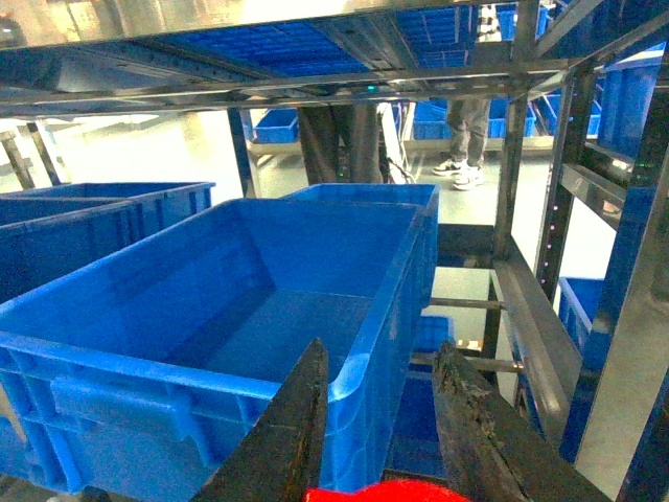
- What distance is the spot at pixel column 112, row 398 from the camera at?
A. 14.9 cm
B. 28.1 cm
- B
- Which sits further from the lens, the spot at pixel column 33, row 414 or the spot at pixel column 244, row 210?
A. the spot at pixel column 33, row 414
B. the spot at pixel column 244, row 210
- B
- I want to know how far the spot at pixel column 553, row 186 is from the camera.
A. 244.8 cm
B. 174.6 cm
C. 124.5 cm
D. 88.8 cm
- D
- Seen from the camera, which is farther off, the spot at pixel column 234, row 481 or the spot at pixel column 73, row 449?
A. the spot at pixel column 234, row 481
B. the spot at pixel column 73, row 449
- B
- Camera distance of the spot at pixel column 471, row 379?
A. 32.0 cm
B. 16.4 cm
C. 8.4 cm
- C
